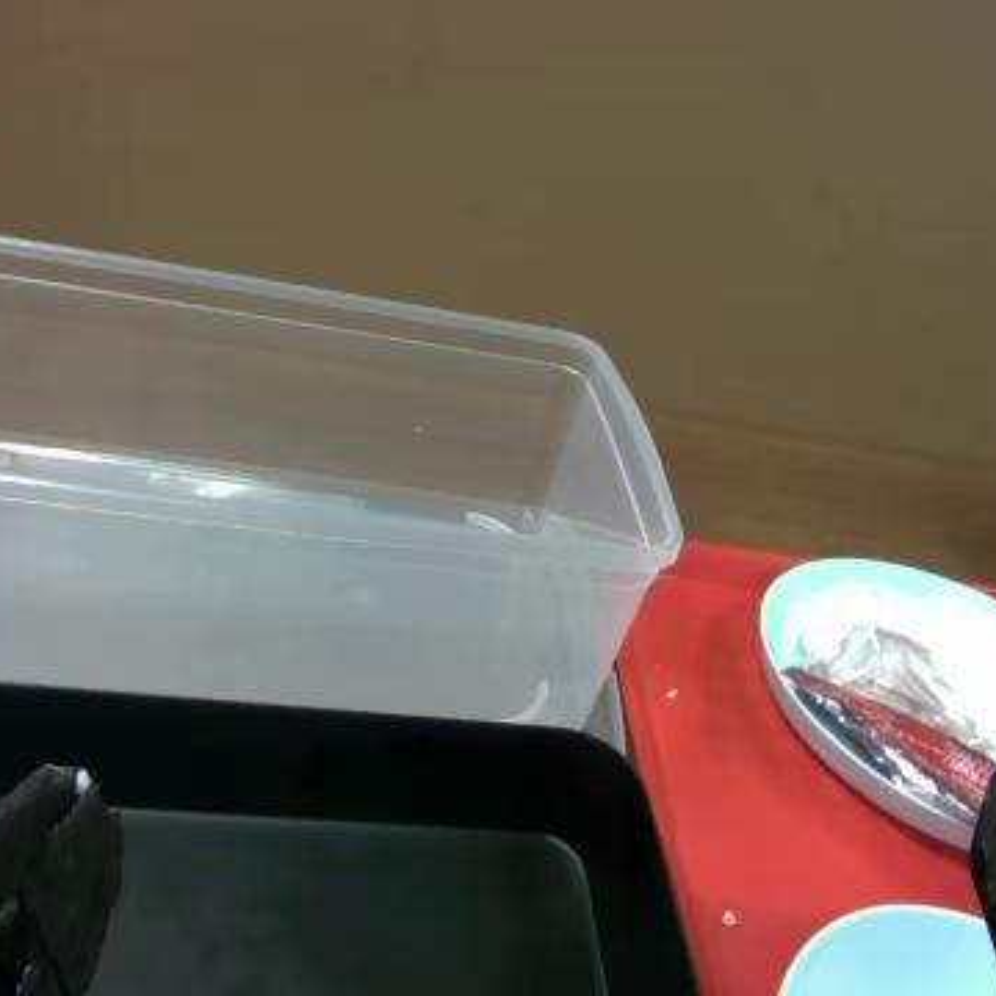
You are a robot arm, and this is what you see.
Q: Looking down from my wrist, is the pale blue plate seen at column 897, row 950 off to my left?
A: no
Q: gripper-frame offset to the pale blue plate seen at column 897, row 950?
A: 101 mm to the right, 155 mm down and 102 mm forward
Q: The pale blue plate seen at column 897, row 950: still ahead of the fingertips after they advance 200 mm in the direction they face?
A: no
